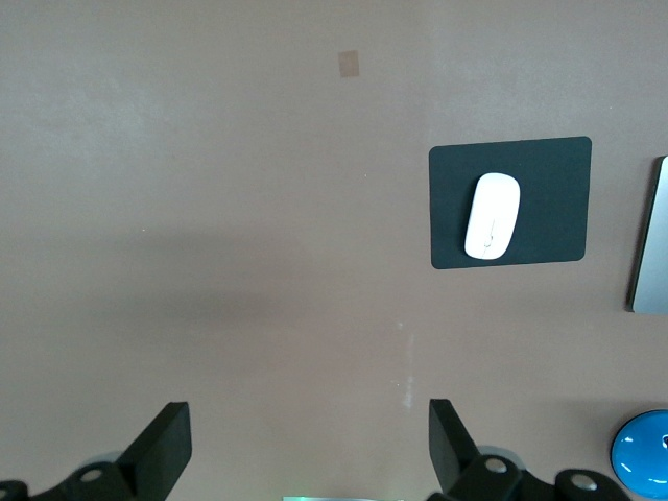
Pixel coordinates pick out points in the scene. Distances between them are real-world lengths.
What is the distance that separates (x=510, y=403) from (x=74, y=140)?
710mm

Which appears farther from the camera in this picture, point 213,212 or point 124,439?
point 124,439

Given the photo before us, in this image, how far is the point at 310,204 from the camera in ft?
1.762

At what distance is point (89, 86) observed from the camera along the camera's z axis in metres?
0.510

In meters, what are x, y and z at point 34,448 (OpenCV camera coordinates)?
(-0.473, 0.302, 0.628)

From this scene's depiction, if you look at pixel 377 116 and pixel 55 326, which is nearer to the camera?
pixel 377 116

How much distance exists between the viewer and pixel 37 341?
589mm

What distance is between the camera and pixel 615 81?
0.496 m

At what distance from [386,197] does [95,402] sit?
531mm

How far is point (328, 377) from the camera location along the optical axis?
0.592 metres

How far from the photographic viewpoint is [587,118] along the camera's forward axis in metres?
0.506

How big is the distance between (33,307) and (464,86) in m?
0.665

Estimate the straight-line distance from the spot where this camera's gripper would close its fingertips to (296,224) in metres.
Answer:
0.395

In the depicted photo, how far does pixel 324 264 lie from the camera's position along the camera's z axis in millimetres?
555

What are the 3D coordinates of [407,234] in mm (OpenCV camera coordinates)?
(94, -28, 543)

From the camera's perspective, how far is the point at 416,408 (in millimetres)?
601

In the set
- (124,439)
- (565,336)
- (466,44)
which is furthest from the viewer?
(124,439)

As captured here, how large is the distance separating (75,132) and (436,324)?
1.798 feet

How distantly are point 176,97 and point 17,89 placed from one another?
0.670ft

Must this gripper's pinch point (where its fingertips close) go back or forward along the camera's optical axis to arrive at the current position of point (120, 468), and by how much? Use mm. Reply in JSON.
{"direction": "back", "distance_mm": 54}

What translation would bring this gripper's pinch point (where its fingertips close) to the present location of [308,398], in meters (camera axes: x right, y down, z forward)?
(-0.033, 0.151, 0.436)

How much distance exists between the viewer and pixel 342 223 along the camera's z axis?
0.542 metres

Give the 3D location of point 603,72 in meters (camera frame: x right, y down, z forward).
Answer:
(0.329, -0.225, 0.494)

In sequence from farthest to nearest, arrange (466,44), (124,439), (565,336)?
(124,439) → (565,336) → (466,44)

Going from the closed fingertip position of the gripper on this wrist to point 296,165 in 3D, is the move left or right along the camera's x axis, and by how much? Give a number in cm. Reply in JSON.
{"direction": "left", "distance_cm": 4.2}

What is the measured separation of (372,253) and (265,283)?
153 millimetres

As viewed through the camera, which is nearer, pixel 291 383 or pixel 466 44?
pixel 466 44
